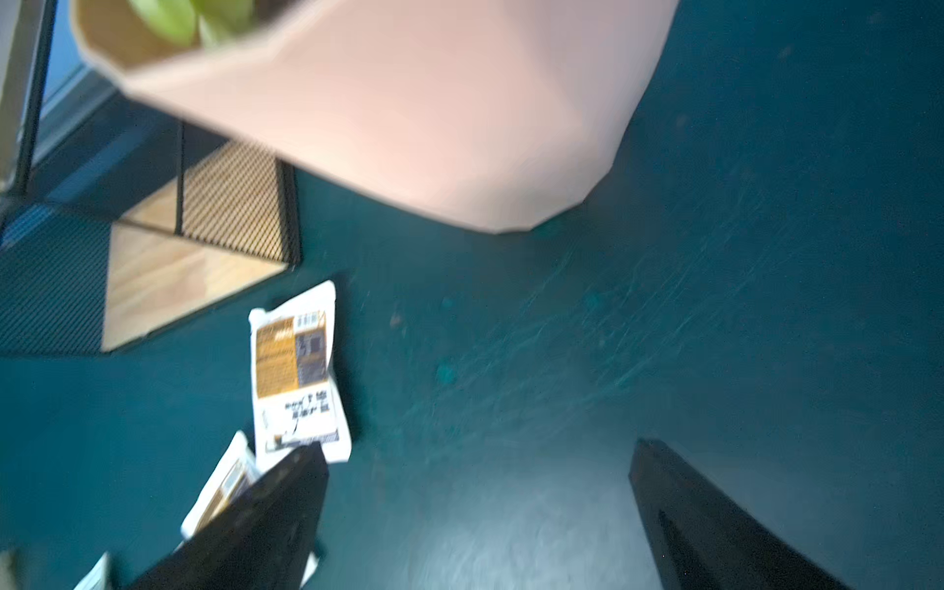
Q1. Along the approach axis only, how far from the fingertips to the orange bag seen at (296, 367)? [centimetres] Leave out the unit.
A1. 14.5

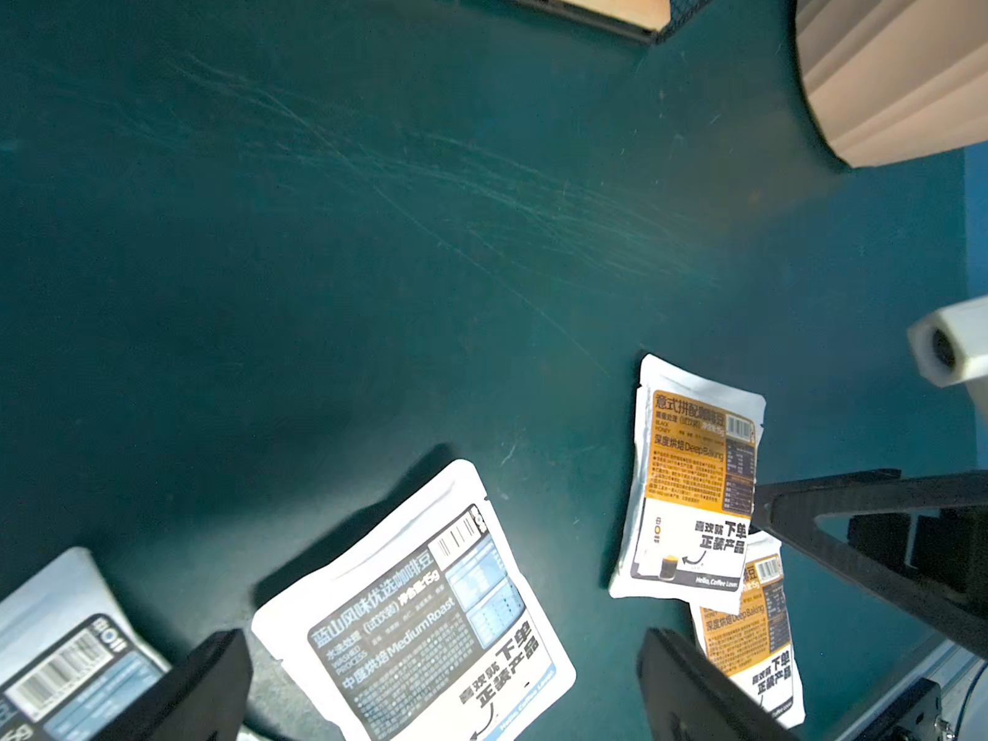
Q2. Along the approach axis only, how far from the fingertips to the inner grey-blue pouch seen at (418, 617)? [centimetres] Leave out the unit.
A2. 4.6

